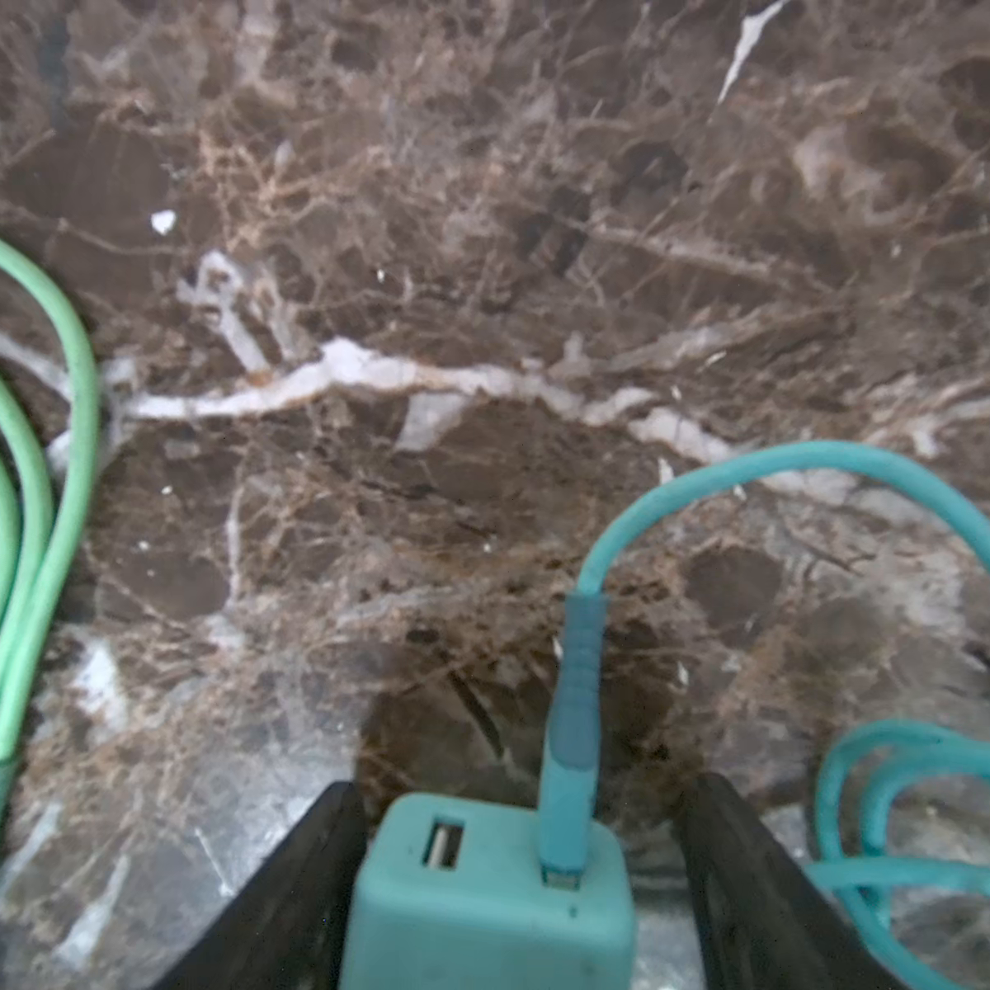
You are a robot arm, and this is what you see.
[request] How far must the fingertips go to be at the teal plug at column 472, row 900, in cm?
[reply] 2.4 cm
